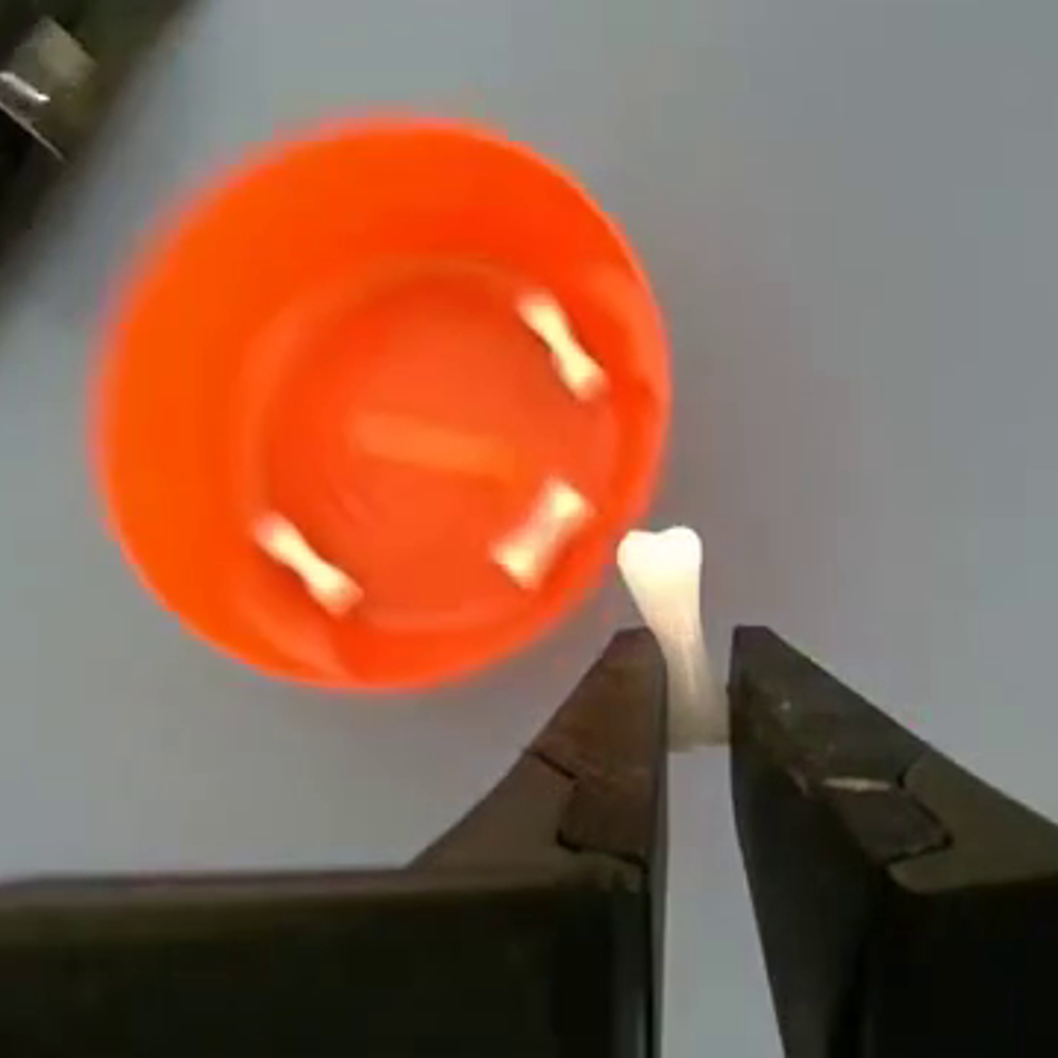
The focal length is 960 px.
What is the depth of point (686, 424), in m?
0.229
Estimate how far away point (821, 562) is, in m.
0.221
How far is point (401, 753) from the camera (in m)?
0.224
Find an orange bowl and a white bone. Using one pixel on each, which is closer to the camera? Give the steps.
Orange bowl: at (180, 574), depth ~ 19.4 cm
White bone: at (665, 601), depth ~ 10.4 cm
Depths: 10.4 < 19.4
Answer: white bone
